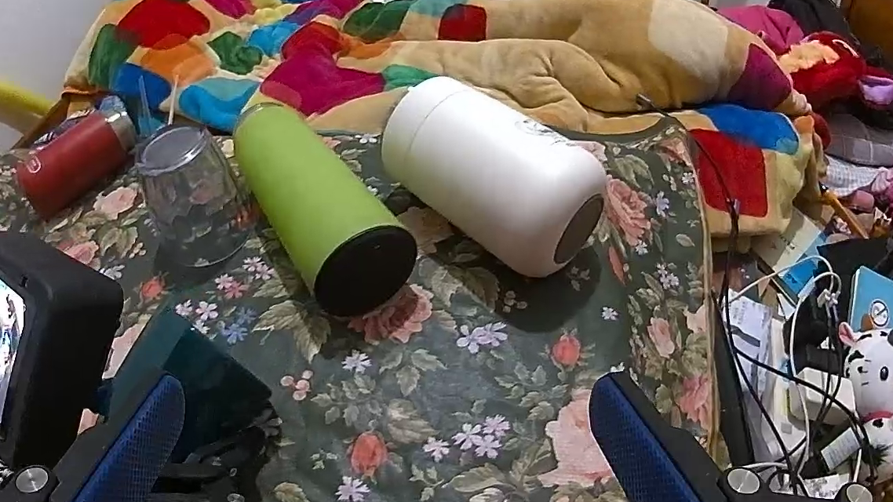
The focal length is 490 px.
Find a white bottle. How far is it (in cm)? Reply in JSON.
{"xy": [495, 171], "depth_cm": 25.4}
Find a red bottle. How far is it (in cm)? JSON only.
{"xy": [93, 149], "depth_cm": 38.3}
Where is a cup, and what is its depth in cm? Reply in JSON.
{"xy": [194, 195], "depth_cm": 28.9}
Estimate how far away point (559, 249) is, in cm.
25.2
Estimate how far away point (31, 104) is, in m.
1.179
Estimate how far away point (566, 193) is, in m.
0.235
